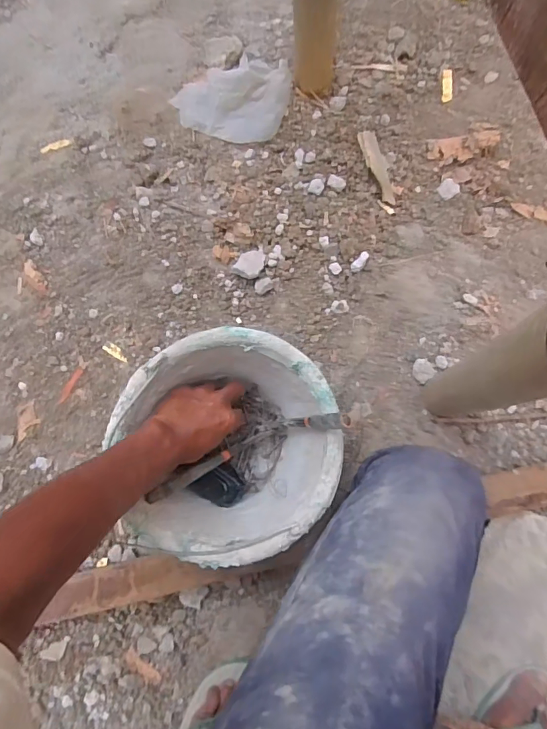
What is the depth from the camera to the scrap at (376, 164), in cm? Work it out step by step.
Edge pixels: (362, 131), (394, 205)
Actual span parallel to the image plane ≈ 12.4 cm
Span in the image = √((394 - 362)² + (205 - 131)²) = 81 px
Focal length ≈ 460 px
Distance = focal length · actual span / span in the image = 460 · 12.4 / 81 = 70.4 cm
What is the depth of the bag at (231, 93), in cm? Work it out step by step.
Edge pixels: (170, 101), (290, 100)
Actual span parallel to the image plane ≈ 18.9 cm
Span in the image = √((290 - 170)² + (101 - 100)²) = 120 px
Distance = focal length · actual span / span in the image = 460 · 18.9 / 120 = 72.5 cm
